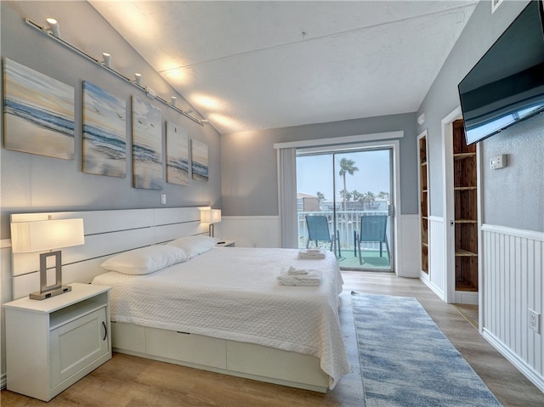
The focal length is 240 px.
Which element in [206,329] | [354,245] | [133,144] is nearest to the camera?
[206,329]

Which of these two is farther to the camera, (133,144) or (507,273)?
(133,144)

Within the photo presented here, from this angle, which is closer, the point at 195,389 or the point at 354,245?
the point at 195,389

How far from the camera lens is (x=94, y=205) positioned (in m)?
2.23

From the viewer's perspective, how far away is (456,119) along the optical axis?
2.77 metres

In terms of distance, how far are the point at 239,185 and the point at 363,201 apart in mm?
2324

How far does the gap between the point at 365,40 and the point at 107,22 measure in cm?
269

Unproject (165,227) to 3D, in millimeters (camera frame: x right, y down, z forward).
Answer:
(-1372, 306, 3043)

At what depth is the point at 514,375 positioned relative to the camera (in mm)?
1637

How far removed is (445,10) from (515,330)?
281 cm

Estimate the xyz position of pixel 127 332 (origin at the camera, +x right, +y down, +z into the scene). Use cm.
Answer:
(-117, 105, 192)

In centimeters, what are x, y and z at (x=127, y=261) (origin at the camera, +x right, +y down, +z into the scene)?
(-127, 51, 208)

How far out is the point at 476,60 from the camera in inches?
85.7

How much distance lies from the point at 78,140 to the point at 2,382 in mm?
1826

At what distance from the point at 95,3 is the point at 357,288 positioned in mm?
4362

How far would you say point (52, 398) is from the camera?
1483 mm

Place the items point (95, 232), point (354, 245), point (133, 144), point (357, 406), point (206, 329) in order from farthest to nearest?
point (354, 245) > point (133, 144) > point (95, 232) > point (206, 329) > point (357, 406)

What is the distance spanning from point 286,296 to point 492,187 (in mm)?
1955

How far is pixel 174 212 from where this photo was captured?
10.6 ft

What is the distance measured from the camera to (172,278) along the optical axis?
196 centimetres

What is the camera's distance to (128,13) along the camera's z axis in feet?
7.66

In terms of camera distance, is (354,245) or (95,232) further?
(354,245)

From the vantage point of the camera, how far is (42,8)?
1872mm
